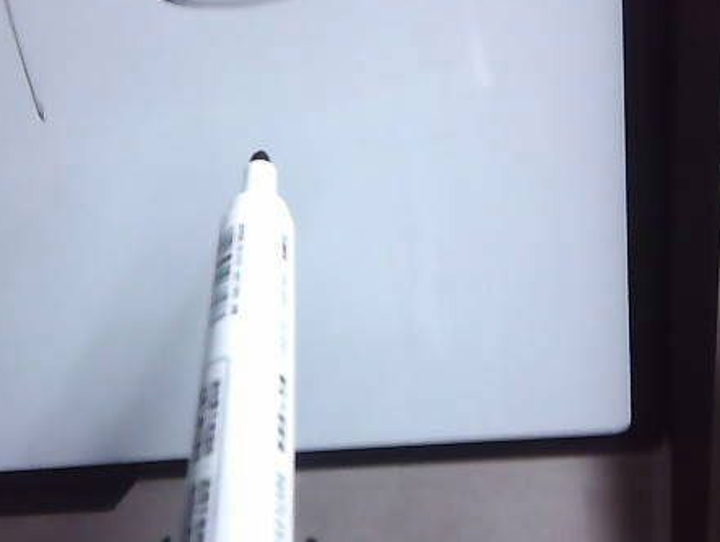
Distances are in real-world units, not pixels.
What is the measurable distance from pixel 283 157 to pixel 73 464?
0.264 meters

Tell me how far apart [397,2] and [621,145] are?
122 mm

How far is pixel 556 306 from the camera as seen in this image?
0.395 meters

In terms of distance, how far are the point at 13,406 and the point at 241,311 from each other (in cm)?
40.0

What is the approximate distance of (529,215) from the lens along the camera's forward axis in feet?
1.216

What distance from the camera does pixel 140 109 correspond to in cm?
35.5

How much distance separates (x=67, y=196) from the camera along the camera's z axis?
381 millimetres

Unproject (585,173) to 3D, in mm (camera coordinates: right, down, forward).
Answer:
(106, -46, 357)

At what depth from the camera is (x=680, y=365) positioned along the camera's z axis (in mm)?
387

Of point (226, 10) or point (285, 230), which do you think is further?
point (226, 10)

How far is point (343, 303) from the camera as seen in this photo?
40.2 cm

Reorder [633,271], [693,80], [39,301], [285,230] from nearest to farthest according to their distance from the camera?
[285,230] < [693,80] < [633,271] < [39,301]

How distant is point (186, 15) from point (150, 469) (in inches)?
11.30

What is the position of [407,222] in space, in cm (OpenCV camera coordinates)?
(2.4, -2.5, 37.6)

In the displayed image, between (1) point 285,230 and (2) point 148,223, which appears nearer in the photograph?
(1) point 285,230

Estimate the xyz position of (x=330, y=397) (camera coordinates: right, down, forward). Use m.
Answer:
(-0.017, 0.075, 0.434)

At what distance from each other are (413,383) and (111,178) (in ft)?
0.660

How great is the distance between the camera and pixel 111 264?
400 millimetres

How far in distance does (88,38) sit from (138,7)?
30 millimetres

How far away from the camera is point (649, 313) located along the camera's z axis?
1.269 ft

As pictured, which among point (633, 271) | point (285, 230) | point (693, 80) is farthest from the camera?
point (633, 271)

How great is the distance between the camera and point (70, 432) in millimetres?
464
